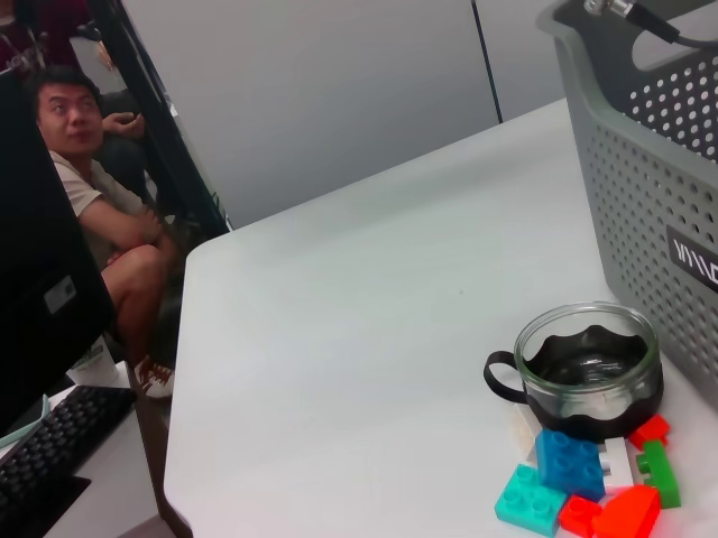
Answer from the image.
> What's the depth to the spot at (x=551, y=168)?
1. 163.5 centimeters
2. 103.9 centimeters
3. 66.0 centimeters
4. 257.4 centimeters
3
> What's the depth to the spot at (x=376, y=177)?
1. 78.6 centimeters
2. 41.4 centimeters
1
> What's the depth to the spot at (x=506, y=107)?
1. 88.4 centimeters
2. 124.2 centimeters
1
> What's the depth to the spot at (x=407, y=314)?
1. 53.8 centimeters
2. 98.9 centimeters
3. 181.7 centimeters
1
